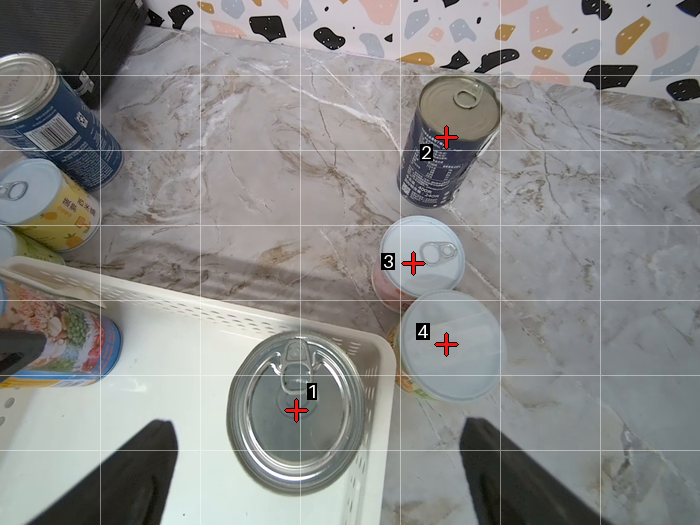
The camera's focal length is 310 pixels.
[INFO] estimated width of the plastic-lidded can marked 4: 7.9 cm
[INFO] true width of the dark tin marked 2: 7.0 cm
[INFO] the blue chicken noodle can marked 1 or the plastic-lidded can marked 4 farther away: the plastic-lidded can
